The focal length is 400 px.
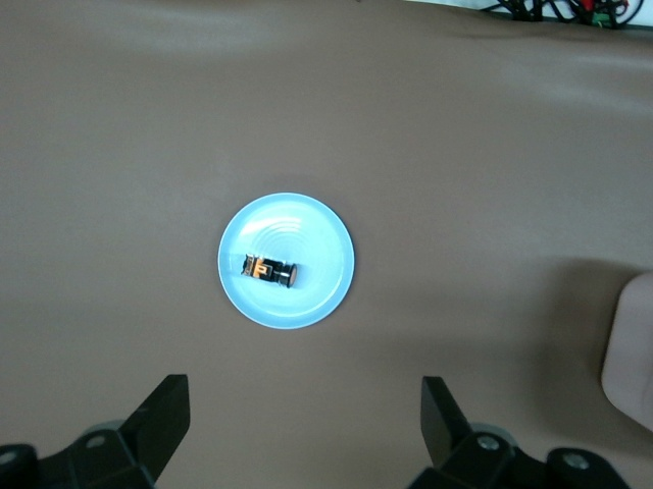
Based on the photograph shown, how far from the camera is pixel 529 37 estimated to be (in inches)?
21.77

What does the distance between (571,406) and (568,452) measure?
0.550 m

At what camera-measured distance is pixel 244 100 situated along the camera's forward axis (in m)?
0.558

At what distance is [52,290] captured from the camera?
0.560 m

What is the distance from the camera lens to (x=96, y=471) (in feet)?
0.297

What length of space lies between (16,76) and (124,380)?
0.462 metres

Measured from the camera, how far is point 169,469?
0.553 meters

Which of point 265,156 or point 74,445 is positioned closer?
point 74,445

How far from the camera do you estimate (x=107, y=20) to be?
1.844 feet

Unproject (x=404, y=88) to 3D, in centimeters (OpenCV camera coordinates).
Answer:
(10.5, -22.7, 55.4)

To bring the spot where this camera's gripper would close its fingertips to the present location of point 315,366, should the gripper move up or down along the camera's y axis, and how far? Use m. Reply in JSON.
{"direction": "down", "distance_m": 0.102}

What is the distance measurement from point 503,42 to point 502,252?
297 mm

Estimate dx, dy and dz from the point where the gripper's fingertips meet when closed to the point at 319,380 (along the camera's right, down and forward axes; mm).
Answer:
(-3, 122, 387)

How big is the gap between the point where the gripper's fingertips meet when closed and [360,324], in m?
0.393

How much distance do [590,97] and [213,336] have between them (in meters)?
0.627

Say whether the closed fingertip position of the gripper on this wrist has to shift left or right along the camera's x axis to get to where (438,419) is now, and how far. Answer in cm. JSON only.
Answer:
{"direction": "right", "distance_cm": 4.5}

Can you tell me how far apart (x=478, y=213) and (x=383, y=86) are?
0.223m

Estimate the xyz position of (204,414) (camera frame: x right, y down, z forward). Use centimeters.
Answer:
(-17.6, 23.3, 55.3)

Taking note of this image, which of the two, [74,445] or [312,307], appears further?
[312,307]

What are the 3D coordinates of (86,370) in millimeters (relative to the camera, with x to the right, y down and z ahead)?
(-347, 173, 558)

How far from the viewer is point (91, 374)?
0.557 meters

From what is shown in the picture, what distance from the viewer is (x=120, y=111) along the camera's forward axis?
561mm

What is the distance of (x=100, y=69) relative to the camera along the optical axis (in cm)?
56.2

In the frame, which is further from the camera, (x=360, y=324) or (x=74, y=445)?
(x=360, y=324)

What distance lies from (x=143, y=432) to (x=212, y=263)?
456 millimetres
